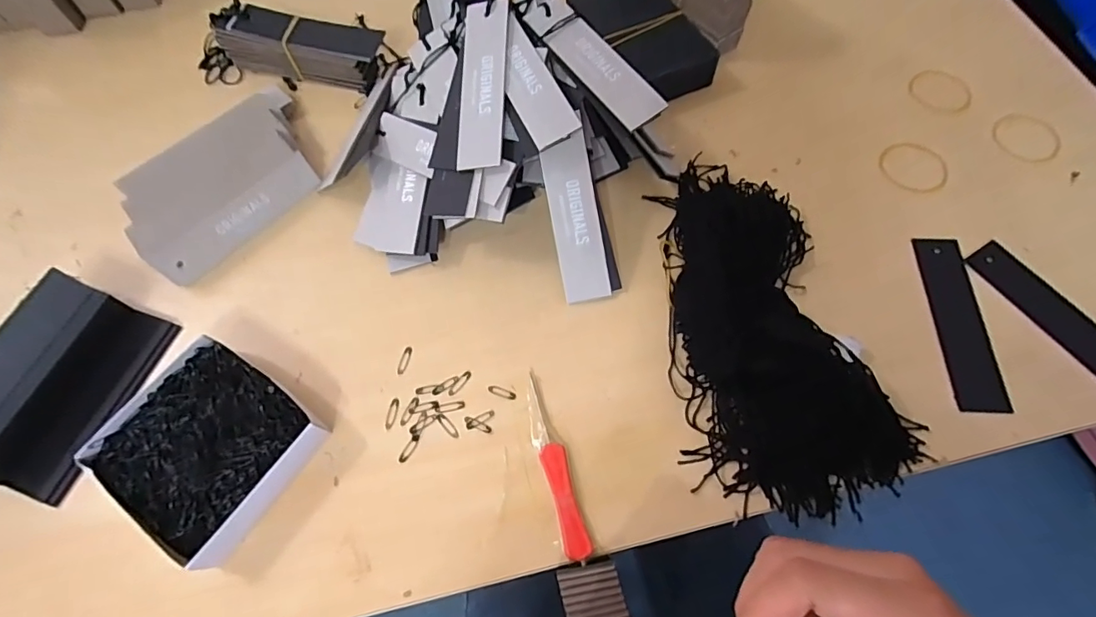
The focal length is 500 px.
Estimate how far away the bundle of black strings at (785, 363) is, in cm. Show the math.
Edge pixels: (692, 161), (890, 487)
Real size parallel to the image plane ≈ 24.7 cm
Size in pixels = √((890 − 692)² + (487 − 161)²) = 381 px
Depth = focal length × real size ÷ size in pixels = 500 × 24.7 ÷ 381 = 32.4 cm
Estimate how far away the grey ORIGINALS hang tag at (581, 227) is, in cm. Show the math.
Edge pixels: (561, 140), (592, 300)
Real size parallel to the image plane ≈ 11.2 cm
Size in pixels = √((592 − 561)² + (300 − 140)²) = 163 px
Depth = focal length × real size ÷ size in pixels = 500 × 11.2 ÷ 163 = 34.4 cm
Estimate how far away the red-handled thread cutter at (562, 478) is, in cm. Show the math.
Edge pixels: (529, 372), (583, 562)
Real size parallel to the image plane ≈ 12.1 cm
Size in pixels = √((583 − 529)² + (562 − 372)²) = 198 px
Depth = focal length × real size ÷ size in pixels = 500 × 12.1 ÷ 198 = 30.6 cm
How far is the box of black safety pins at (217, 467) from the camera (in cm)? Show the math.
Edge pixels: (134, 523), (277, 382)
Real size parallel to the image plane ≈ 12.2 cm
Size in pixels = √((277 − 134)² + (523 − 382)²) = 201 px
Depth = focal length × real size ÷ size in pixels = 500 × 12.2 ÷ 201 = 30.3 cm
